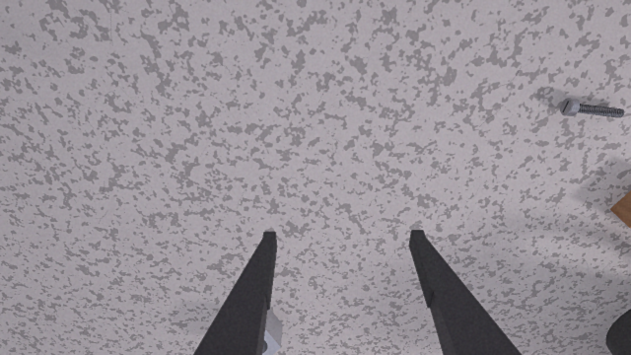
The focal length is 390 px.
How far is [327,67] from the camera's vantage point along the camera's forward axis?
7.81 inches

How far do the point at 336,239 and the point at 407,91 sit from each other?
0.357 ft

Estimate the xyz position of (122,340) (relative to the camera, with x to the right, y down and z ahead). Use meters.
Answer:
(-0.159, 0.135, 0.320)

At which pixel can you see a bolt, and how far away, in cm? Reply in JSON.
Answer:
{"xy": [575, 106], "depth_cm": 19.9}

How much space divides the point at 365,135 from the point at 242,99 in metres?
0.071

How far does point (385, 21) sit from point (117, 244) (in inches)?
8.69

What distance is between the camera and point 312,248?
264 millimetres

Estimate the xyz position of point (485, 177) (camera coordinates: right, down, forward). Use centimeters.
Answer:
(10.3, 0.0, 23.4)

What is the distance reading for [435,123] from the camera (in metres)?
0.215

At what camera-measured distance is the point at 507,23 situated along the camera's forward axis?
0.187 meters

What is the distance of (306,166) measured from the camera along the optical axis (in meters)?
0.230

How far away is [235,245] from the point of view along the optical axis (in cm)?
26.3

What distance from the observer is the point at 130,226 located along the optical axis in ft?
0.836

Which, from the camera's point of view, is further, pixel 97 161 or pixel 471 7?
pixel 97 161

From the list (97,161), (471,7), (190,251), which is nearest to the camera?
(471,7)

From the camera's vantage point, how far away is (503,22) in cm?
18.6

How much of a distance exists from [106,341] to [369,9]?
323 mm

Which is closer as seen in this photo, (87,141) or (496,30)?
(496,30)
